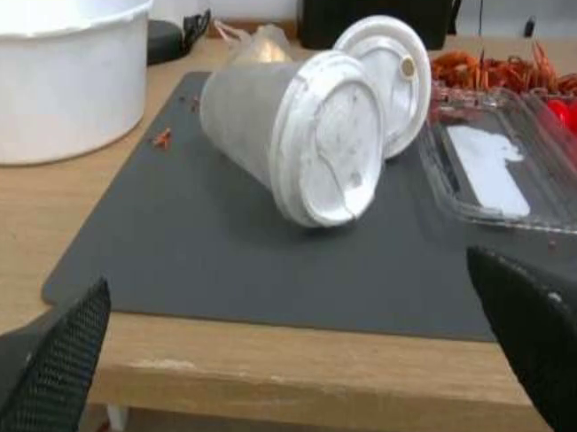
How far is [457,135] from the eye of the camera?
0.396 m

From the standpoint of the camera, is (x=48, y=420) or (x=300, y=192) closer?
(x=48, y=420)

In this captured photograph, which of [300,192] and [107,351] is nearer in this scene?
[107,351]

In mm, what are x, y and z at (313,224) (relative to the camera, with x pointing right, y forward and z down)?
(16, 287, 4)

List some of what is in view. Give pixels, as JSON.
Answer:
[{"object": "clear cup", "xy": [295, 135]}]

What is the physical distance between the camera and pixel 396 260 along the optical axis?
28.1 cm

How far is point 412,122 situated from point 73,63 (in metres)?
0.283

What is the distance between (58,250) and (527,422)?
0.944 feet

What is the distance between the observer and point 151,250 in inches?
11.21

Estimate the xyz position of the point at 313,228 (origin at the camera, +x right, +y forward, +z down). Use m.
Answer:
(0.017, 0.307, 0.007)

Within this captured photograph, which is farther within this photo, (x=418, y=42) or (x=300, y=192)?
(x=418, y=42)

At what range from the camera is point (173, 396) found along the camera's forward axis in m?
0.219

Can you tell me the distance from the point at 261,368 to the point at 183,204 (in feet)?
0.477

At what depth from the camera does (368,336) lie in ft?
0.767

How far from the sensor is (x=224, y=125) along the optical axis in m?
0.325

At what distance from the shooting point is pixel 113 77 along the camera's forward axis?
37.9 cm

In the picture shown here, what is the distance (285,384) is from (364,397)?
0.038 meters

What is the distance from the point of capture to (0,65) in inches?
12.55
